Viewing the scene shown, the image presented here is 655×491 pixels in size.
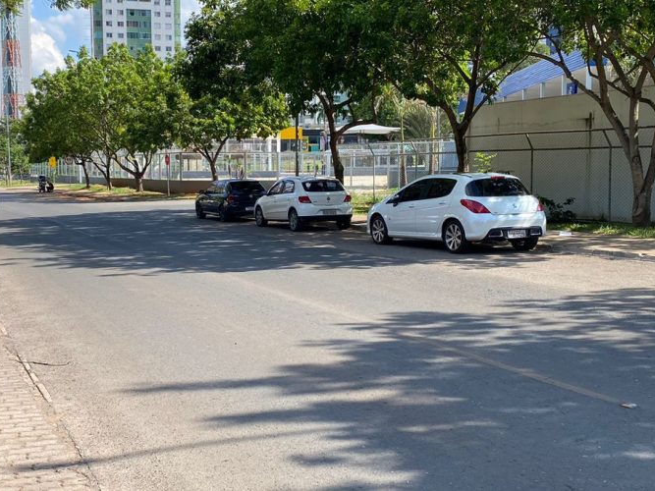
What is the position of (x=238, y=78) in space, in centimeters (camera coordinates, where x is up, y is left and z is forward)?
(618, 331, 3246)

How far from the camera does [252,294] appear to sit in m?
12.1

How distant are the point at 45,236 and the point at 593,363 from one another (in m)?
19.0

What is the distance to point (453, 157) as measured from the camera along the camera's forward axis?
41.9 metres

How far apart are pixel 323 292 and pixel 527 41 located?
29.1 feet

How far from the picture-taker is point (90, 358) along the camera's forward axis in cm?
819

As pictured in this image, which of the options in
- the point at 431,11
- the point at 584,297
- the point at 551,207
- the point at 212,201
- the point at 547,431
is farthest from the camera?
the point at 212,201

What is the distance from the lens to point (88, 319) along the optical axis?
10.3 m

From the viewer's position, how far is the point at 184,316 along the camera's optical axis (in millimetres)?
10314

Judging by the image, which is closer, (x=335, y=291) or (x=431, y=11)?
(x=335, y=291)

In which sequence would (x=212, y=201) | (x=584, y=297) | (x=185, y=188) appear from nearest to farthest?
(x=584, y=297) → (x=212, y=201) → (x=185, y=188)

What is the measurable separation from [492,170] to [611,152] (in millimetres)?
5437

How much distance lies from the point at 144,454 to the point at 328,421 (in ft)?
4.22

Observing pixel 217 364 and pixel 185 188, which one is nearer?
pixel 217 364

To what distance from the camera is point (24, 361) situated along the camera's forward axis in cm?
807

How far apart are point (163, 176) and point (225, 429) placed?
189 ft

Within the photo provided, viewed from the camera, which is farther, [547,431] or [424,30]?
[424,30]

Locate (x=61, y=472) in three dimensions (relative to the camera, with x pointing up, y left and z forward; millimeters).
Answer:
(-1335, 1562, 5106)

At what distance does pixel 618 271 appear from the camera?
14.2 metres

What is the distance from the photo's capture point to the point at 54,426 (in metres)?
6.01

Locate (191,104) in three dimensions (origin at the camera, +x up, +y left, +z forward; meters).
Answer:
(7.83, 7.59, 48.72)

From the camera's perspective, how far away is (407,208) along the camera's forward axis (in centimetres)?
1844

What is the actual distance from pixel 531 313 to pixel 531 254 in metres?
6.65
